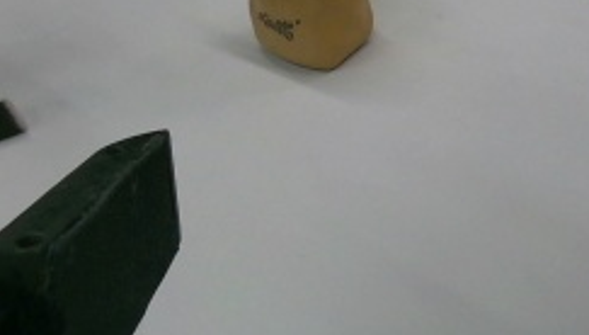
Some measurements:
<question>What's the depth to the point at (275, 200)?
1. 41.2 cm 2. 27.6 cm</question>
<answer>2</answer>
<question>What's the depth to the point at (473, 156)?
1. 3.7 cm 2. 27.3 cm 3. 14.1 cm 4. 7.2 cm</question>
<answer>2</answer>
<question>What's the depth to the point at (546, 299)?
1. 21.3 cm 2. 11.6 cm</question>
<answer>1</answer>
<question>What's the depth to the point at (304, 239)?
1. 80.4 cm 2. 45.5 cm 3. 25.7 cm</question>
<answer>3</answer>
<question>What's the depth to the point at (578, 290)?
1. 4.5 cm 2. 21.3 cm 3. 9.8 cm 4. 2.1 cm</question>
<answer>2</answer>
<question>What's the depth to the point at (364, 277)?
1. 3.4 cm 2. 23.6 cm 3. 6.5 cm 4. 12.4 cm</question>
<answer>2</answer>
